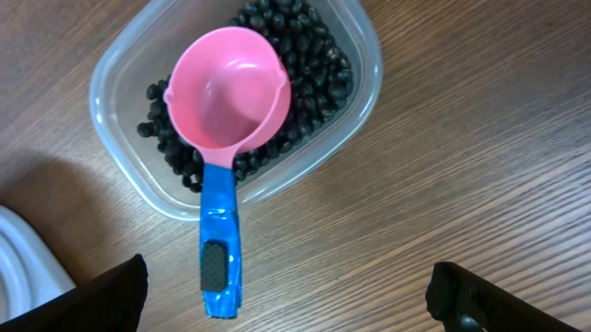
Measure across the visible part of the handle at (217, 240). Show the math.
True span ≈ 2.2 cm
Endpoints: (199, 241), (239, 240)
Apparent span = sqrt((239 - 199)^2 + (241 - 240)^2) = 40 px
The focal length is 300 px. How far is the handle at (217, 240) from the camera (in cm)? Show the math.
Distance = focal length * true span / apparent span = 300 * 2.2 / 40 = 16.5 cm
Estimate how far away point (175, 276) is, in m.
0.275
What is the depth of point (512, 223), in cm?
21.6
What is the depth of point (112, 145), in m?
0.179
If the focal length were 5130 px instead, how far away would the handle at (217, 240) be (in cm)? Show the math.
Distance = focal length * true span / apparent span = 5130 * 2.2 / 40 = 282.2 cm
